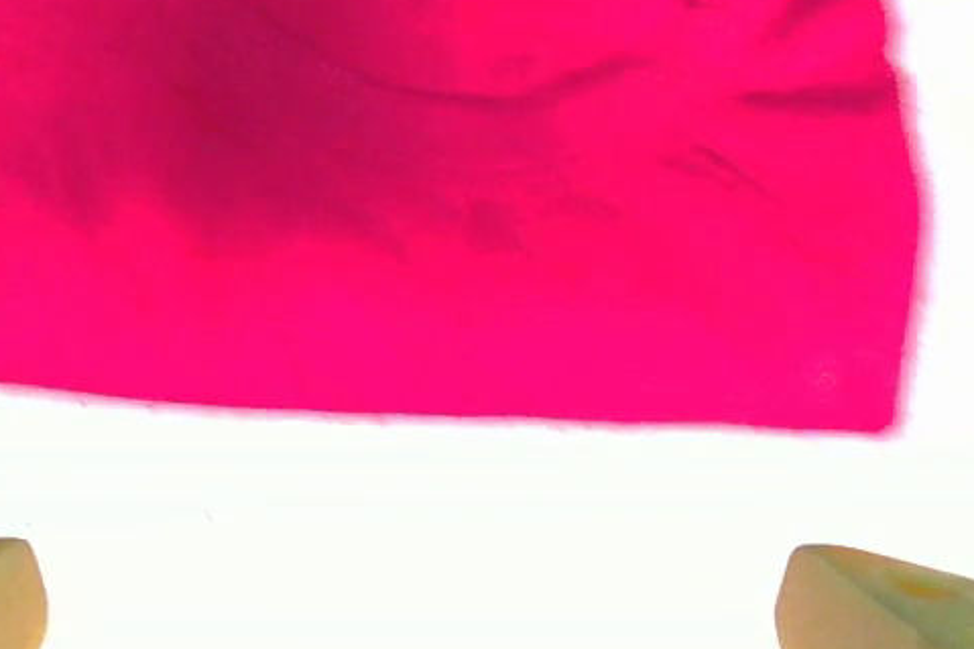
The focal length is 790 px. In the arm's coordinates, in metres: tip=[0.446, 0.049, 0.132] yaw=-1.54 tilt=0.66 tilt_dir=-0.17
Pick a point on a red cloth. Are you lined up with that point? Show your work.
Red cloth: at (204, 127)
Spot straight below the gripper: (341, 497)
Offset right in the picture: about -0.035 m
Offset up in the picture: about 0.086 m
Picture right, in the arm's axes = (cos(yaw), sin(yaw)) = (cos(-1.54), sin(-1.54)) = (0.031, -1.000)
Picture up, in the arm's axes = (-sin(yaw), cos(yaw)) = (1.000, 0.031)
Move = offset right * picture right + offset up * picture up = -0.035 * (0.031, -1.000) + 0.086 * (1.000, 0.031) = (0.085, 0.038) m
New position = tip + move = (0.446, 0.049) + (0.085, 0.038) = (0.531, 0.087) m
Distance to move = sqrt(0.085^2 + 0.038^2) = 0.093 m
Lined up (within 0.02 m)? 0.093 >= 0.02, so no
